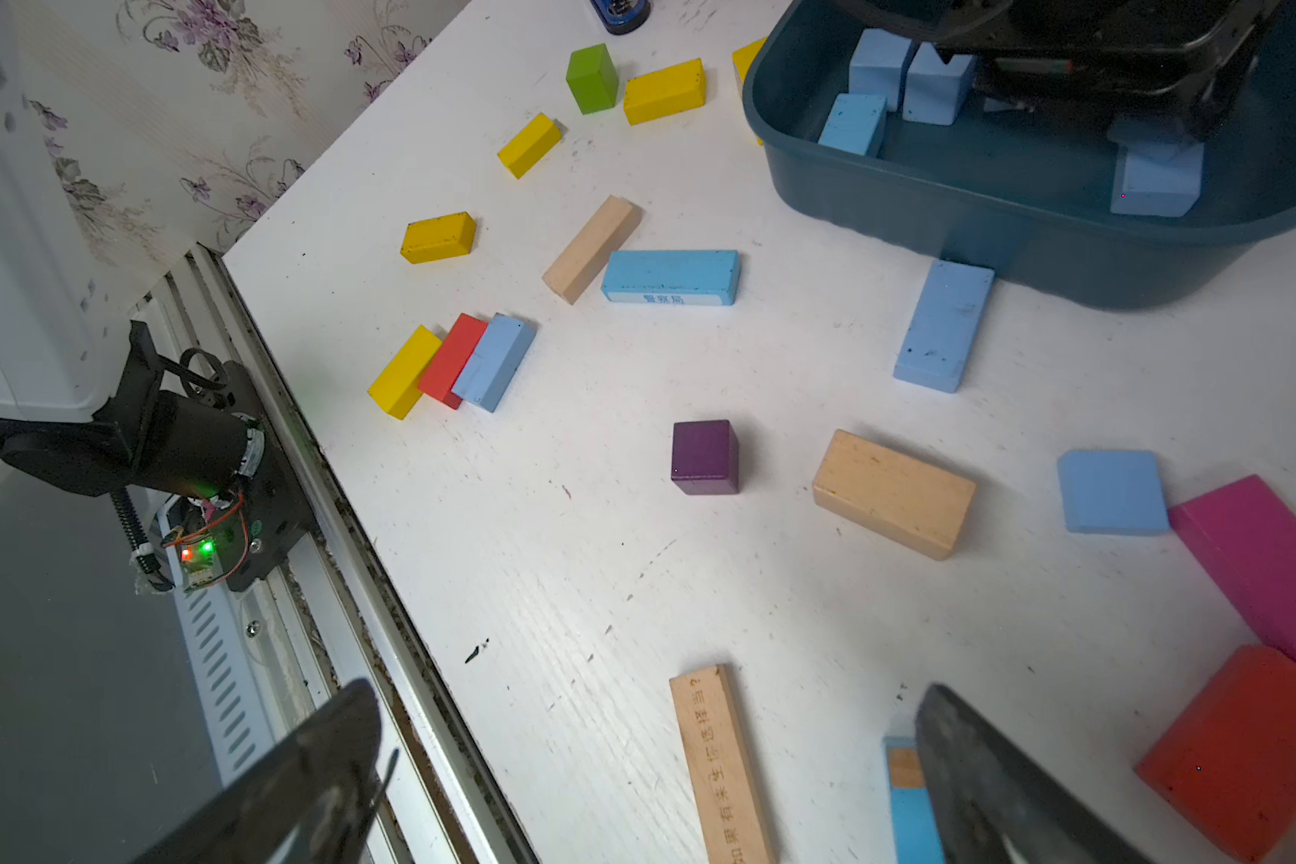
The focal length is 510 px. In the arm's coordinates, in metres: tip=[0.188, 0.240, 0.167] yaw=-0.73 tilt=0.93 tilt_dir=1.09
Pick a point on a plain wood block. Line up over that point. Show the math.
Plain wood block: at (724, 787)
Going straight down, the gripper lands at: (760, 689)
Offset right in the picture ~ -0.016 m
Offset up in the picture ~ -0.035 m
Picture right, in the arm's axes = (cos(yaw), sin(yaw)) = (cos(-0.73), sin(-0.73)) = (0.745, -0.667)
Picture up, in the arm's axes = (-sin(yaw), cos(yaw)) = (0.667, 0.745)
Move = offset right * picture right + offset up * picture up = -0.016 * (0.745, -0.667) + (-0.035) * (0.667, 0.745) = (-0.035, -0.015) m
Goal = tip + move = (0.188, 0.240) + (-0.035, -0.015) = (0.153, 0.225) m
Distance to move = sqrt((-0.035)**2 + (-0.015)**2) = 0.038 m
Already lined up (within 0.02 m)? 0.038 >= 0.02, so no
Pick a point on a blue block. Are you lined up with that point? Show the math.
Blue block: at (1111, 488)
Going straight down, the gripper lands at: (760, 689)
Offset right in the picture ~ 0.150 m
Offset up in the picture ~ 0.071 m
Picture right, in the arm's axes = (cos(yaw), sin(yaw)) = (cos(-0.73), sin(-0.73)) = (0.745, -0.667)
Picture up, in the arm's axes = (-sin(yaw), cos(yaw)) = (0.667, 0.745)
Move = offset right * picture right + offset up * picture up = 0.150 * (0.745, -0.667) + 0.071 * (0.667, 0.745) = (0.159, -0.047) m
Goal = tip + move = (0.188, 0.240) + (0.159, -0.047) = (0.347, 0.193) m
Distance to move = sqrt(0.159**2 + (-0.047)**2) = 0.166 m
Lined up (within 0.02 m)? 0.166 >= 0.02, so no
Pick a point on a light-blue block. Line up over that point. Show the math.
Light-blue block: at (956, 290)
Going straight down, the gripper lands at: (760, 689)
Offset right in the picture ~ 0.114 m
Offset up in the picture ~ 0.171 m
Picture right, in the arm's axes = (cos(yaw), sin(yaw)) = (cos(-0.73), sin(-0.73)) = (0.745, -0.667)
Picture up, in the arm's axes = (-sin(yaw), cos(yaw)) = (0.667, 0.745)
Move = offset right * picture right + offset up * picture up = 0.114 * (0.745, -0.667) + 0.171 * (0.667, 0.745) = (0.199, 0.051) m
Goal = tip + move = (0.188, 0.240) + (0.199, 0.051) = (0.387, 0.291) m
Distance to move = sqrt(0.199**2 + 0.051**2) = 0.205 m
Already lined up (within 0.02 m)? 0.205 >= 0.02, so no
